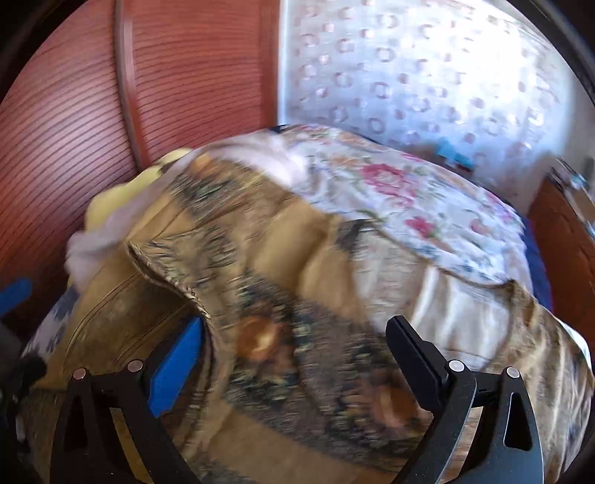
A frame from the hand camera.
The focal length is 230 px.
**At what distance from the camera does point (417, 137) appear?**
About 141.5 cm

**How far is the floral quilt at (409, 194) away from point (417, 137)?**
About 106.6 cm

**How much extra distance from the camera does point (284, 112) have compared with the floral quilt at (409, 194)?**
About 111.0 cm

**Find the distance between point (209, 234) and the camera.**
About 16.7 cm

